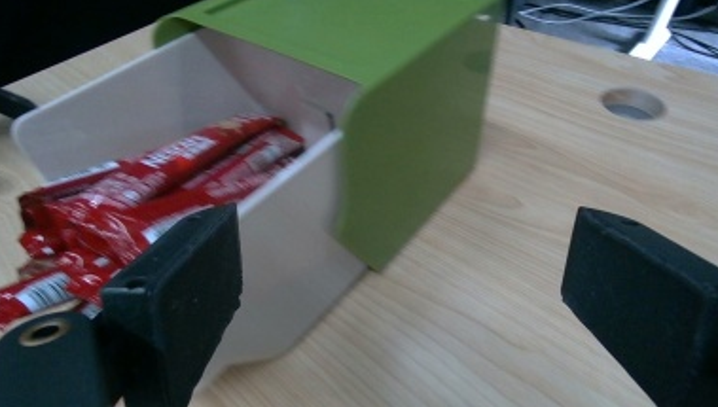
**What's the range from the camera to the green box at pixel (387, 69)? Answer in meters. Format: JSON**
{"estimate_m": 0.170}

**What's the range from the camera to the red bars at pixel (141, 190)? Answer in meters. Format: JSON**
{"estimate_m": 0.179}

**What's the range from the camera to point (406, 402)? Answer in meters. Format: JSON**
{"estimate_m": 0.199}

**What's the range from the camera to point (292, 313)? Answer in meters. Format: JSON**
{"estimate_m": 0.204}

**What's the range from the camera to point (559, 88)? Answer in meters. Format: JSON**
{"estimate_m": 0.374}

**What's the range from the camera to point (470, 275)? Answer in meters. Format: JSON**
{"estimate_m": 0.246}

